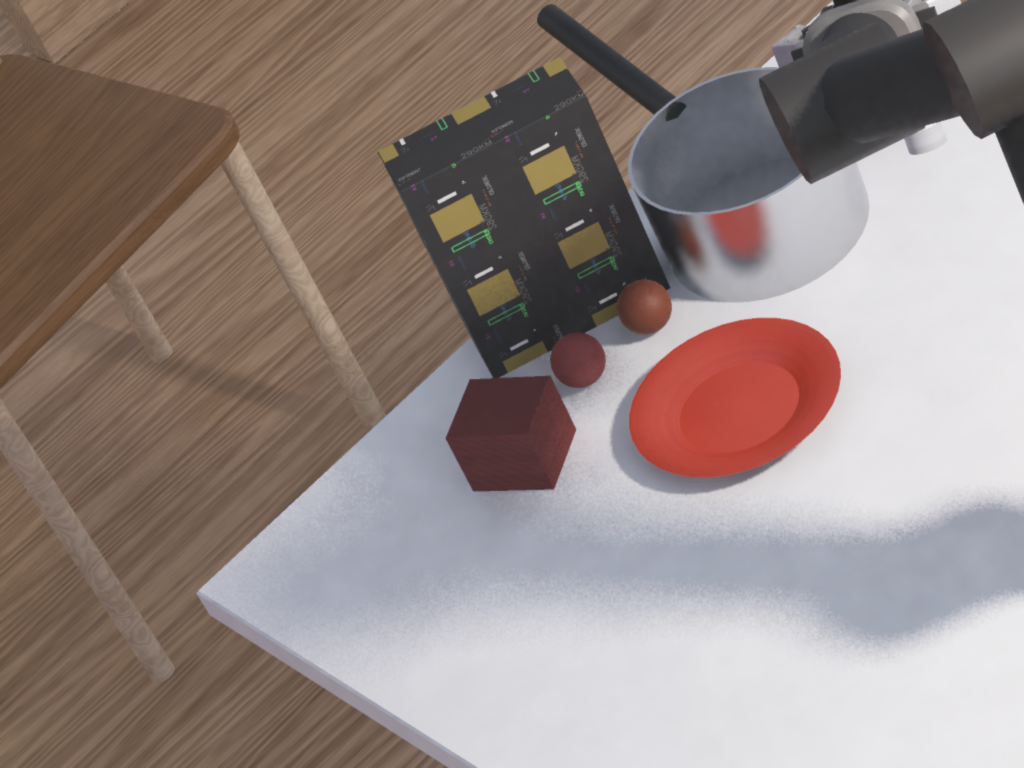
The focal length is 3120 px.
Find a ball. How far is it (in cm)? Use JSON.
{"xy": [644, 307], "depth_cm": 239.3}
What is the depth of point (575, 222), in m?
2.388
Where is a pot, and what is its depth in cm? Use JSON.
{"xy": [721, 170], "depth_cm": 251.6}
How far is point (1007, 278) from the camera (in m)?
2.323
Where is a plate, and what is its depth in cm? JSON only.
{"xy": [735, 397], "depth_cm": 233.0}
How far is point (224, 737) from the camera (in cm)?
325.7
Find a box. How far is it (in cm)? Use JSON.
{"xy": [524, 215], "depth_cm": 237.0}
